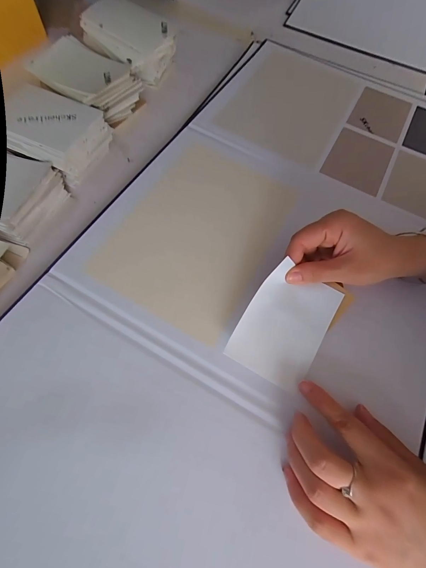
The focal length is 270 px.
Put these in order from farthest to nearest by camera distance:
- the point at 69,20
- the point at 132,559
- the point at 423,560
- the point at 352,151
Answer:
the point at 69,20 > the point at 352,151 > the point at 132,559 > the point at 423,560

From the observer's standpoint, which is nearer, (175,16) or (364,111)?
(364,111)

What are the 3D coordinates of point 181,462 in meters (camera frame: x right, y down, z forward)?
(-0.050, 0.285, 0.436)

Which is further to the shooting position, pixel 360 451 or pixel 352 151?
pixel 352 151

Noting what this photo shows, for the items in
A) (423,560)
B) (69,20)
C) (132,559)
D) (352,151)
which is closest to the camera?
(423,560)

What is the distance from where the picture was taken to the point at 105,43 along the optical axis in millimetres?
386

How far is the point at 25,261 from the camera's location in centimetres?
30.1

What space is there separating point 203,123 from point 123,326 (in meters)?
0.30

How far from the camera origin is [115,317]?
0.880ft

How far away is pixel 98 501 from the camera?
36.4cm

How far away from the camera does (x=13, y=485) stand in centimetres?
33.0

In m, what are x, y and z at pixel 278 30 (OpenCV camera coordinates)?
(0.127, -0.494, 0.533)

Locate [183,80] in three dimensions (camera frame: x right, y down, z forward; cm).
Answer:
(-5.0, -34.7, 46.5)

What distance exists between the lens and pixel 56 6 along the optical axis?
1.727 feet

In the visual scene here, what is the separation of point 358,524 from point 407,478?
46mm

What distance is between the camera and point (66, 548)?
310 mm

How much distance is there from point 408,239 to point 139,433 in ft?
1.50

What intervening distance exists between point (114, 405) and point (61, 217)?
31.3cm

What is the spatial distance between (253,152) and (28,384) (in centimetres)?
46.3

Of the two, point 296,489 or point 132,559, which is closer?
point 296,489

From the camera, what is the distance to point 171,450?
17.48 inches

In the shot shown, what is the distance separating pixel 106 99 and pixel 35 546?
1.731 feet

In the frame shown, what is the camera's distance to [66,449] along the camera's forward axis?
15.34 inches
